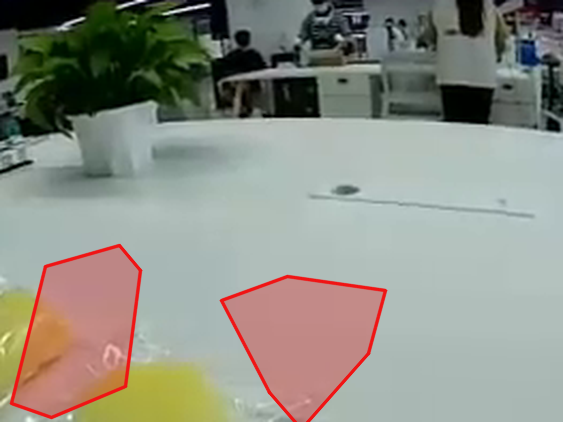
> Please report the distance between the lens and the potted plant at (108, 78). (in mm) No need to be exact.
726
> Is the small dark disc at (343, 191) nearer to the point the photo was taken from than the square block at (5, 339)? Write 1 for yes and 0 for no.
0
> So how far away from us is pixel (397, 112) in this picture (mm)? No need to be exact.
3221
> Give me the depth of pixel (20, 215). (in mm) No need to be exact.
653
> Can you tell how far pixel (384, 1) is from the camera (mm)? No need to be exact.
5774
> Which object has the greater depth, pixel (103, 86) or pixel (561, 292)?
pixel (103, 86)
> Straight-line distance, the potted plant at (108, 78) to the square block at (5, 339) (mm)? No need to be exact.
577
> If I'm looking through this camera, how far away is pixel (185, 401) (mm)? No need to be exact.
206
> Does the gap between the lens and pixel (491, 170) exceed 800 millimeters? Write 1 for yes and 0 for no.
0
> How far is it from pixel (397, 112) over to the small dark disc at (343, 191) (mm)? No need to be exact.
2817
